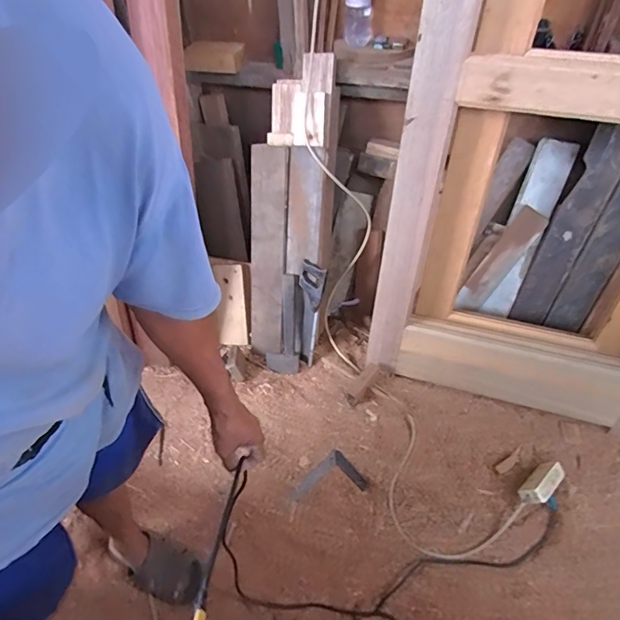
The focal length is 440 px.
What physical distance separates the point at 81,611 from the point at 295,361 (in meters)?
0.835

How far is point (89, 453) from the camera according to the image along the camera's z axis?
1.867 ft

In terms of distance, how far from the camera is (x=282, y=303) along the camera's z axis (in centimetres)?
142.1

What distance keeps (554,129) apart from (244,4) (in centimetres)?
95.4

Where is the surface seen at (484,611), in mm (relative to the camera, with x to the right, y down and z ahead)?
(399, 689, 1009)

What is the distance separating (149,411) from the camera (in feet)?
2.862

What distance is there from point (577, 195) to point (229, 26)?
1149mm

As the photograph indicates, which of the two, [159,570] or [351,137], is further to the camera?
[351,137]

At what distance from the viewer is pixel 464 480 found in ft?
3.916

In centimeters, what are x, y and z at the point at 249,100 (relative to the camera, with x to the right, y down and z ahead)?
(-19.2, -66.5, 140.7)

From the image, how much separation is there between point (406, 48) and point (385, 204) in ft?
1.525

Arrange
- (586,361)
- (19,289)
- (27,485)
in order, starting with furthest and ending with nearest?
(586,361)
(27,485)
(19,289)

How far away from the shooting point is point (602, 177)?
1.121 meters

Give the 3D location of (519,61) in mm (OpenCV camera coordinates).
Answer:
(398, -474, 842)

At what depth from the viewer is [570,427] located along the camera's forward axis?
1.288 metres

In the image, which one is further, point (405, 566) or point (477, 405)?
point (477, 405)

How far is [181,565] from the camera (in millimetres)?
1108

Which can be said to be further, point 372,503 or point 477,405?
point 477,405

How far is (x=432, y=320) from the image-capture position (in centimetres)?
127.8

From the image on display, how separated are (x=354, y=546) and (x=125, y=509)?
22.19 inches

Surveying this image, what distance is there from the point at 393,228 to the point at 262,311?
0.545 m

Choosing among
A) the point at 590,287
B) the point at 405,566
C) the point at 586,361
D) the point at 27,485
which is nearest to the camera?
the point at 27,485

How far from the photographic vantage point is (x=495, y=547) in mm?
1084
